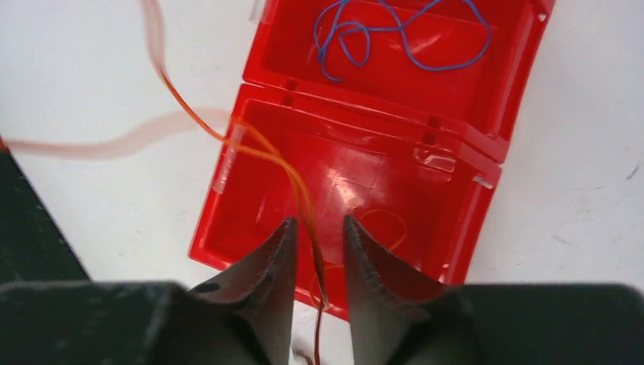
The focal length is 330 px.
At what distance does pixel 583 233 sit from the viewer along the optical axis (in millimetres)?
239

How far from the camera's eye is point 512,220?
0.249m

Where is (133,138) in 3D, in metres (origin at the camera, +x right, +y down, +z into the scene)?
(-0.186, -0.047, 0.320)

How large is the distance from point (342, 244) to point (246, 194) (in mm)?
88

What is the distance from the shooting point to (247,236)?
0.860ft

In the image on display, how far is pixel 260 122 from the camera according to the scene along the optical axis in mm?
228

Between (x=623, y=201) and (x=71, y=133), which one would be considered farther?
(x=71, y=133)

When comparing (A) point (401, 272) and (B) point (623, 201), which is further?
(B) point (623, 201)

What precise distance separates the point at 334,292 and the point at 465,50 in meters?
0.211

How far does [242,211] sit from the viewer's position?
250 mm

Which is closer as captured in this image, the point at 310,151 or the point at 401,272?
the point at 401,272

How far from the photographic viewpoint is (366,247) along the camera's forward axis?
104 mm

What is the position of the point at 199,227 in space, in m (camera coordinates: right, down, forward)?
(-0.081, 0.028, 0.216)

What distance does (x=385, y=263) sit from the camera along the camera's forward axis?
0.298 ft

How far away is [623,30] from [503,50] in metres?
0.096

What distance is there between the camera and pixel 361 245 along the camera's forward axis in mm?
106

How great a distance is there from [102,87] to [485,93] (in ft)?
1.168

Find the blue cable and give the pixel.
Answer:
(402, 31)
